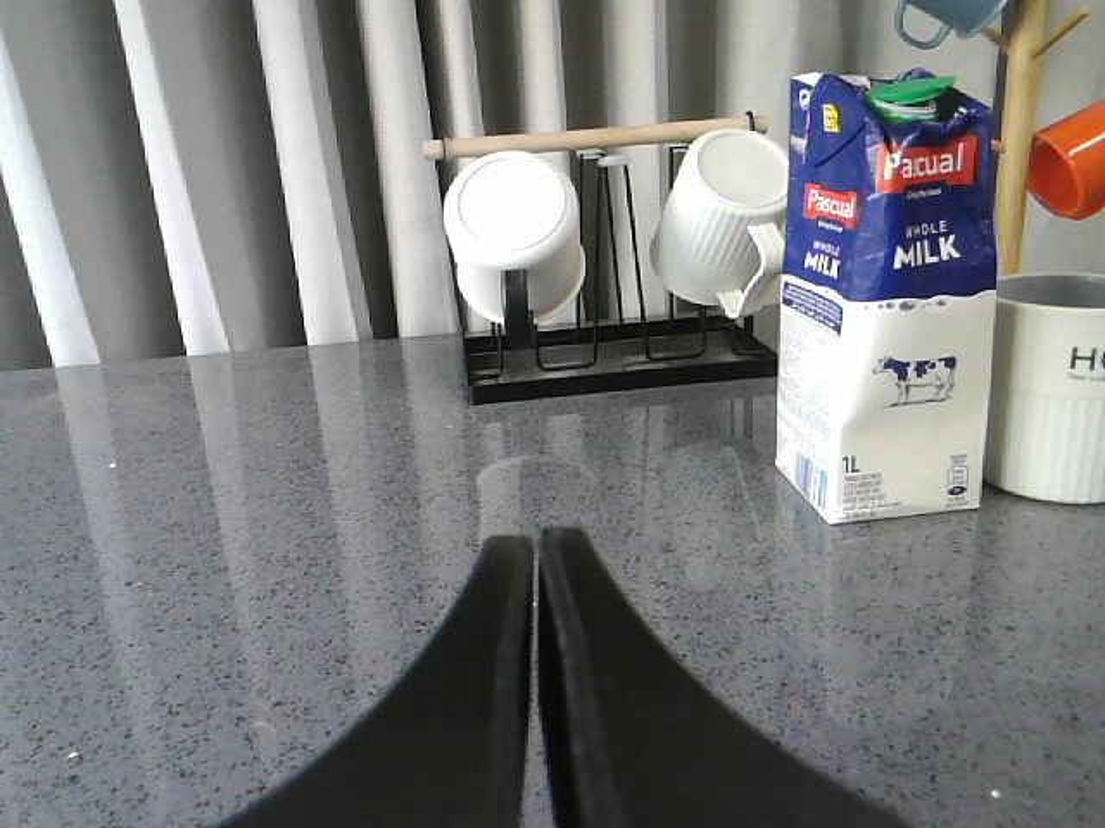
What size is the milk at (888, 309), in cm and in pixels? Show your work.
Actual size ~ 19.3 cm
Edge pixels: (880, 518), (897, 80)
Size in pixels = sqrt((897 - 880)**2 + (518 - 80)**2) = 438 px
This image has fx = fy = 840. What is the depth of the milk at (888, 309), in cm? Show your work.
Distance = focal length * actual size / size in pixels = 840 * 19.3 / 438 = 37.0 cm
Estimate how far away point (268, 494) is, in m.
0.469
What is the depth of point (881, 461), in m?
0.384
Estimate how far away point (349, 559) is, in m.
0.394
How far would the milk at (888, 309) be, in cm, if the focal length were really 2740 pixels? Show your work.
Distance = focal length * actual size / size in pixels = 2740 * 19.3 / 438 = 120.7 cm
